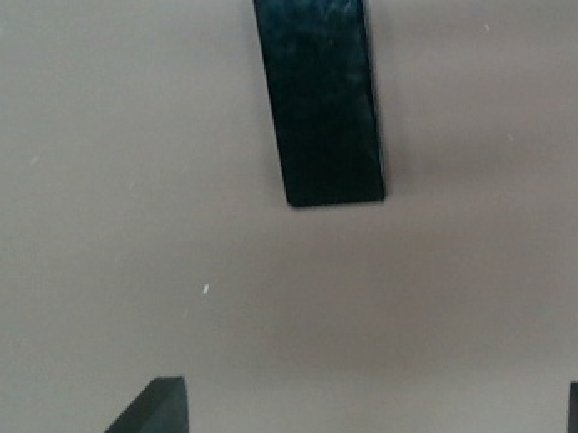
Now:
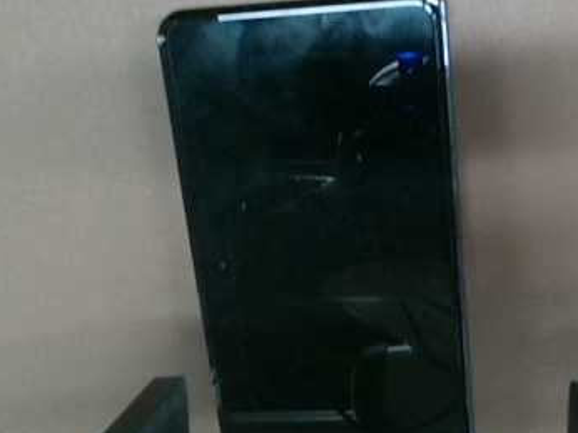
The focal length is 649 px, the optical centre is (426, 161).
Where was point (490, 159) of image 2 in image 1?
[383, 41]
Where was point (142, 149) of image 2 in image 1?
[243, 40]
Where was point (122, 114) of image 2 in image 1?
[235, 26]
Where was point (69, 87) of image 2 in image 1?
[213, 16]
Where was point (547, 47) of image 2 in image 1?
out of view
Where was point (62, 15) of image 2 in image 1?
out of view
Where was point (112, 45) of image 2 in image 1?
out of view
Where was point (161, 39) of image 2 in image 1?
out of view
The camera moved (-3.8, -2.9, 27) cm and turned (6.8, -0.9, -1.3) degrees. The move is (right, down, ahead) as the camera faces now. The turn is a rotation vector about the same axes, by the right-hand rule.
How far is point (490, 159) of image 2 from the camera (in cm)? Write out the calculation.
In image 1: (383, 41)
Lens distortion: small
With the camera's turn undone = (383, 41) rotated by (-6.8, 0.9, 1.3) degrees = (396, 119)
Parallax in x = 396 - 490 = -94 px
Pixels from centre = 396 - 426 = -30 px
Depth = (focal length · move right - pixels from centre · move ahead) / parallax = (649 · (-3.8) - (-30) · 27) / (-94) = (-2466.2 - (-810)) / (-94) = -1656.2 / (-94) = 17.6 cm
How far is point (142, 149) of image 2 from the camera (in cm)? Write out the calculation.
In image 1: (243, 40)
Lens distortion: small
With the camera's turn undone = (243, 40) rotated by (-6.8, 0.9, 1.3) degrees = (259, 115)
Parallax in x = 259 - 142 = 117 px
Pixels from centre = 259 - 426 = -167 px
Depth = (focal length · move right - pixels from centre · move ahead) / parallax = (649 · (-3.8) - (-167) · 27) / 117 = (-2466.2 - (-4509)) / 117 = 2042.8 / 117 = 17.5 cm
